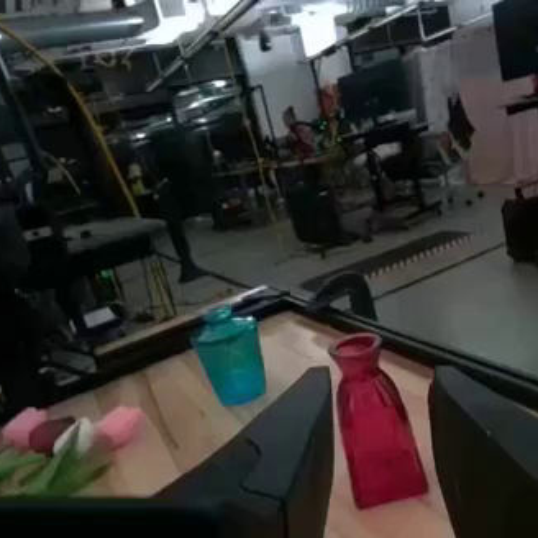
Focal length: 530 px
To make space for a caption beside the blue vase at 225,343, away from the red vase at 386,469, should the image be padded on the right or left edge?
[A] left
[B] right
[A]

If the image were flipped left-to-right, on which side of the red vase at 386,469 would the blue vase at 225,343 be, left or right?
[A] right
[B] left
[A]

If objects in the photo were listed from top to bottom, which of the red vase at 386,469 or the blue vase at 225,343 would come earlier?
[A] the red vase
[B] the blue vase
[B]

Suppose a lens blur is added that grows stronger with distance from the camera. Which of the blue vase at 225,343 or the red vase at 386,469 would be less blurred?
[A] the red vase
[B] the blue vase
[A]

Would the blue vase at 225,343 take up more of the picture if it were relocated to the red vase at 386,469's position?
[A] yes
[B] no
[A]

